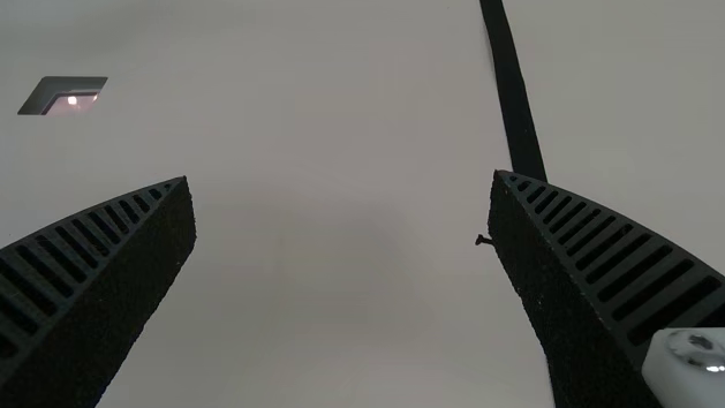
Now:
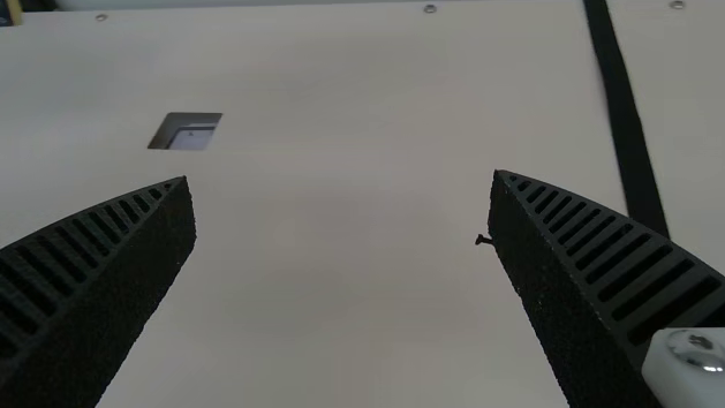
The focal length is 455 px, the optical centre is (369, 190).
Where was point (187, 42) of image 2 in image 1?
[66, 4]
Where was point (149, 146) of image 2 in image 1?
[19, 112]
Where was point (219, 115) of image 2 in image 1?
[104, 80]
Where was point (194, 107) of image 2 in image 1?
[74, 72]
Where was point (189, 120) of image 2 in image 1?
[69, 85]
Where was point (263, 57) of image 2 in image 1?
[154, 22]
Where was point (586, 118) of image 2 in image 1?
[475, 81]
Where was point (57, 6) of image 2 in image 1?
out of view
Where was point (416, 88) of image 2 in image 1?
[315, 53]
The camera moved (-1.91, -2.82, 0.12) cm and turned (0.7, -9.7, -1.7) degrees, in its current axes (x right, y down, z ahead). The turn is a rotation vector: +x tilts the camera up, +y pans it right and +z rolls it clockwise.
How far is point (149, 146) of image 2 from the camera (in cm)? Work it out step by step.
Same point in image 1: (19, 112)
Lens distortion: small
With the camera's turn undone = (19, 112) rotated by (-0.7, 9.7, 1.7) degrees = (131, 117)
Disparity in y = 117 - 146 = -29 px
Pixels from centre = 117 - 190 = -73 px
Depth = (focal length · move down - pixels from centre · move ahead) / disparity = (455 · (-2.82) - (-73) · 0.12) / (-29) = (-1283.1 - (-8.76)) / (-29) = -1274.34 / (-29) = 43.9 cm
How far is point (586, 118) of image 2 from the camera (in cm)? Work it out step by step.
Same point in image 1: (475, 81)
Lens distortion: small
With the camera's turn undone = (475, 81) rotated by (-0.7, 9.7, 1.7) degrees = (563, 85)
Disparity in y = 85 - 118 = -33 px
Pixels from centre = 85 - 190 = -105 px
Depth = (focal length · move down - pixels from centre · move ahead) / disparity = (455 · (-2.82) - (-105) · 0.12) / (-33) = (-1283.1 - (-12.6)) / (-33) = -1270.5 / (-33) = 38.5 cm
